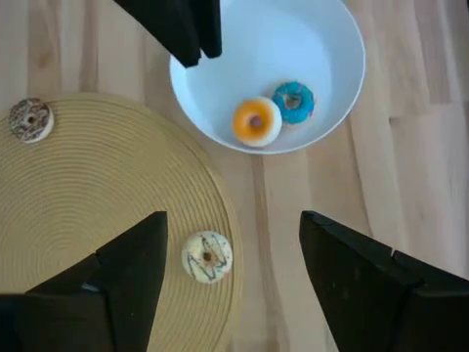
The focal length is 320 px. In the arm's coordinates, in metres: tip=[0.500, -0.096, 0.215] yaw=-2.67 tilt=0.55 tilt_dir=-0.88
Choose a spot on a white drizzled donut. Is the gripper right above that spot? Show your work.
White drizzled donut: pixel (206, 252)
Where the gripper would land: (248, 231)
Error right in the picture ≈ -0.040 m
Error up in the picture ≈ -0.021 m
Picture right, in the arm's axes = (cos(yaw), sin(yaw)) = (cos(-2.67), sin(-2.67)) = (-0.891, -0.454)
Picture up, in the arm's axes = (-sin(yaw), cos(yaw)) = (0.454, -0.891)
Move = error right × picture right + error up × picture up = -0.040 × (-0.891, -0.454) + (-0.021) × (0.454, -0.891) = (0.026, 0.037) m
Goal = tip + move = (0.500, -0.096) + (0.026, 0.037) = (0.526, -0.059) m
Distance to move = √(0.026² + 0.037²) = 0.045 m
Lined up (within 0.02 m)? 0.045 ≥ 0.02, so no
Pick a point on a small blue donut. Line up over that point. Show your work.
Small blue donut: pixel (293, 97)
Where the gripper would land: (248, 231)
Error right in the picture ≈ 0.047 m
Error up in the picture ≈ 0.132 m
Picture right, in the arm's axes = (cos(yaw), sin(yaw)) = (cos(-2.67), sin(-2.67)) = (-0.891, -0.454)
Picture up, in the arm's axes = (-sin(yaw), cos(yaw)) = (0.454, -0.891)
Move = error right × picture right + error up × picture up = 0.047 × (-0.891, -0.454) + 0.132 × (0.454, -0.891) = (0.018, -0.139) m
Goal = tip + move = (0.500, -0.096) + (0.018, -0.139) = (0.518, -0.235) m
Distance to move = √(0.018² + (-0.139)²) = 0.140 m
Already lined up (within 0.02 m)? 0.140 ≥ 0.02, so no
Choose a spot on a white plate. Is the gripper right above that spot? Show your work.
White plate: pixel (291, 38)
Where the gripper would land: (248, 231)
Error right in the picture ≈ 0.049 m
Error up in the picture ≈ 0.205 m
Picture right, in the arm's axes = (cos(yaw), sin(yaw)) = (cos(-2.67), sin(-2.67)) = (-0.891, -0.454)
Picture up, in the arm's axes = (-sin(yaw), cos(yaw)) = (0.454, -0.891)
Move = error right × picture right + error up × picture up = 0.049 × (-0.891, -0.454) + 0.205 × (0.454, -0.891) = (0.049, -0.205) m
Goal = tip + move = (0.500, -0.096) + (0.049, -0.205) = (0.549, -0.301) m
Distance to move = √(0.049² + (-0.205)²) = 0.211 m
Lined up (within 0.02 m)? 0.211 ≥ 0.02, so no
